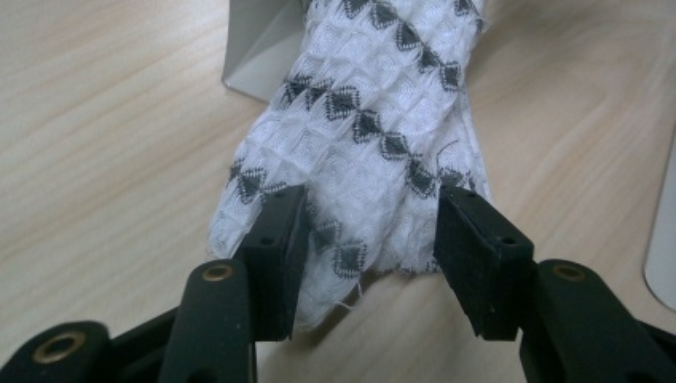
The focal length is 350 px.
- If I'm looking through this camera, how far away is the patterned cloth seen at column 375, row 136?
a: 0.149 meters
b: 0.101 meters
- b
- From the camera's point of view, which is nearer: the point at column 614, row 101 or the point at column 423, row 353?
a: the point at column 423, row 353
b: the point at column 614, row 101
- a
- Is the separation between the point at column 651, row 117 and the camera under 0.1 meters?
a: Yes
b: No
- b
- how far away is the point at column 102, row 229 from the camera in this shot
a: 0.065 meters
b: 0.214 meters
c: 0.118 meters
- c
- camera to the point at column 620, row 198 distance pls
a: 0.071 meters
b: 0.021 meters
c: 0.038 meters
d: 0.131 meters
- d
